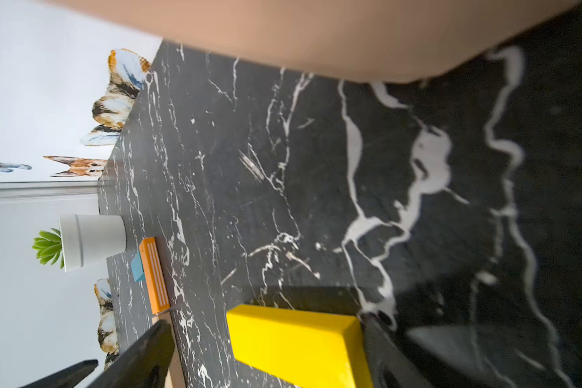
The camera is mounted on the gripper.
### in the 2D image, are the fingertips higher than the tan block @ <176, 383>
Yep.

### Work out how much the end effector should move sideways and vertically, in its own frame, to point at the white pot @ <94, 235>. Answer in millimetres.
The alignment correction needed for the white pot @ <94, 235> in the gripper frame is 298 millimetres to the left and 125 millimetres down.

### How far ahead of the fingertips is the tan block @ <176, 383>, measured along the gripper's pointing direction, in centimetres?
The fingertips would draw level with the tan block @ <176, 383> after a forward move of 7.4 centimetres.

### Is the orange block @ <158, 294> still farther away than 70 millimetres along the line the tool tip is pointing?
yep

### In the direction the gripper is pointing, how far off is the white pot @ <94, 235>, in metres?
The remaining forward travel before the fingers are even with the white pot @ <94, 235> is 0.247 metres.

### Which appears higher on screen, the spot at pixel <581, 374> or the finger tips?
In the picture, the finger tips appear higher than the spot at pixel <581, 374>.

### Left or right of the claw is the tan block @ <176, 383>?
The tan block @ <176, 383> is positioned to the gripper's left.

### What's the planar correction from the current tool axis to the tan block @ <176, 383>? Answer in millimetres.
To line the gripper up with the tan block @ <176, 383> in its own frame, it should move 105 millimetres to the left and 190 millimetres down.

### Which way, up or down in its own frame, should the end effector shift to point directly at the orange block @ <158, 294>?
In the gripper's own frame, the vertical direction toward the orange block @ <158, 294> is down.

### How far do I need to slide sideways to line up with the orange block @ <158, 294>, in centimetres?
Relative to the jaws, the side-to-side position of the orange block @ <158, 294> is 13.4 centimetres to the left.

